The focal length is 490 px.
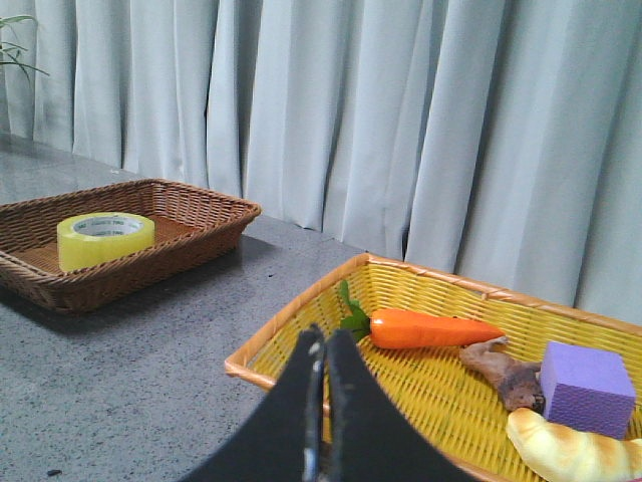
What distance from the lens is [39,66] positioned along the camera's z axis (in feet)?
3.831

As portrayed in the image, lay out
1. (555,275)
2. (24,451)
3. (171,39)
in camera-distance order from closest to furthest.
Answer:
1. (24,451)
2. (555,275)
3. (171,39)

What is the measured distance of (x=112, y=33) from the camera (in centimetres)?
103.3

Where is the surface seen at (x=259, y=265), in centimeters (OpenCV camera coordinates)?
(-9.3, 5.0, 69.5)

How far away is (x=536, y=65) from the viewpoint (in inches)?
24.36

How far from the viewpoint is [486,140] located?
686 millimetres

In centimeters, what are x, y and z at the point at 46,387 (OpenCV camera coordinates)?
(-23.7, 13.3, 42.2)

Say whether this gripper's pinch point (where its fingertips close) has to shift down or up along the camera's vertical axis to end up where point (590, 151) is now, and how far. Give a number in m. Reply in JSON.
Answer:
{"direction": "up", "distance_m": 0.128}

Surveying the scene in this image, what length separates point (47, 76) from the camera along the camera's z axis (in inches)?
45.73

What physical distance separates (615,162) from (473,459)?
421 mm

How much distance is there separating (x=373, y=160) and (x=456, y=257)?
7.52 inches

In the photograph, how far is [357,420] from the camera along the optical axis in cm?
7.6

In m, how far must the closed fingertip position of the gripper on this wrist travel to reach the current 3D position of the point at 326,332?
0.386

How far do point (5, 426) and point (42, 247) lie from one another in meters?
0.333

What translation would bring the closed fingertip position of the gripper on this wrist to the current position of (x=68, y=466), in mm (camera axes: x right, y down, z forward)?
(-181, 134, 231)

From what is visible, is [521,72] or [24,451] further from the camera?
[521,72]

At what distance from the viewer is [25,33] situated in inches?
46.01

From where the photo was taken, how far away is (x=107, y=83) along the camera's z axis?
41.74 inches

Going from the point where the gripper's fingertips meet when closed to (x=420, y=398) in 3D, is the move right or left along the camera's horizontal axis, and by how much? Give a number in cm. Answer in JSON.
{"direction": "right", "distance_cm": 8.6}

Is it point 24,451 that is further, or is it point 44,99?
point 44,99

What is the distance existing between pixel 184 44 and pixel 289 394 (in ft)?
2.985

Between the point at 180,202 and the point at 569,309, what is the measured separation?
0.575 metres

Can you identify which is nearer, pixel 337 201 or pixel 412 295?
pixel 412 295

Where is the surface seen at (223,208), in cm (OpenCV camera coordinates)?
(-15.6, -3.4, 75.2)

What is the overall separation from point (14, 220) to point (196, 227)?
9.39 inches

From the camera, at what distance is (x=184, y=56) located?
2.920 feet

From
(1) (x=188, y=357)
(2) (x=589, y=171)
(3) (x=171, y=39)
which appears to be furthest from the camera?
(3) (x=171, y=39)
